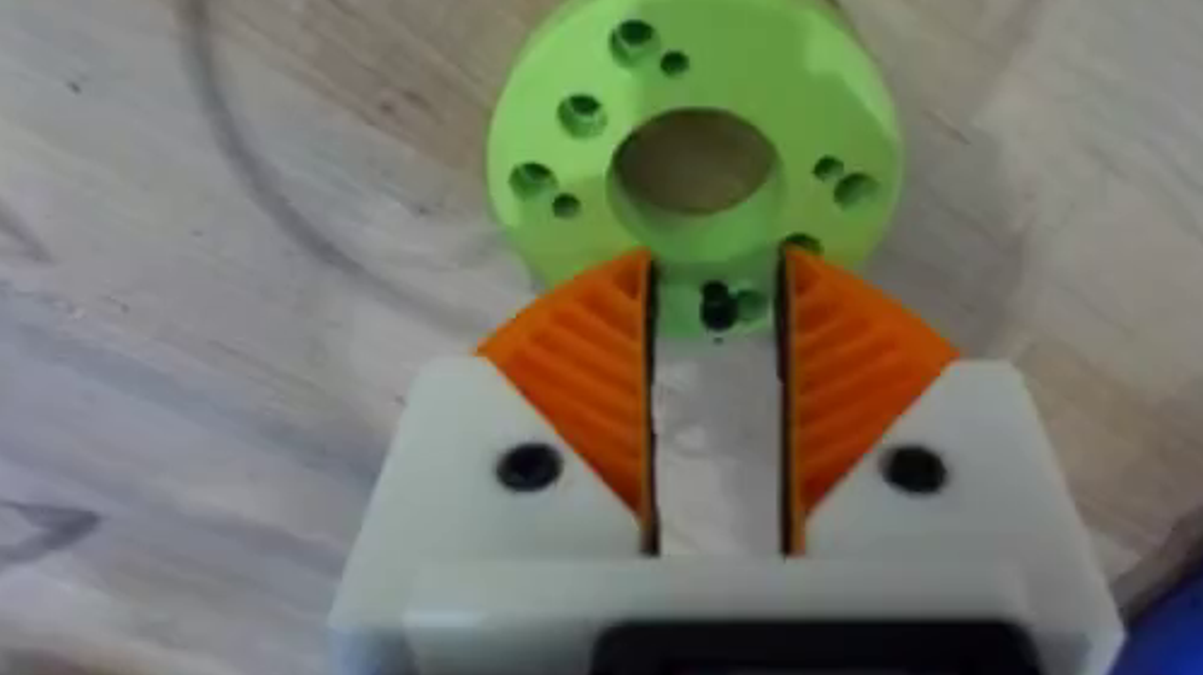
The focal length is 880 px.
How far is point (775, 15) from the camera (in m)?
0.17
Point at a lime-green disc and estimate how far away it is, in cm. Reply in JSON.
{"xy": [697, 42], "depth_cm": 17.0}
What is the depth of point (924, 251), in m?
0.22
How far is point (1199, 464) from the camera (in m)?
0.27
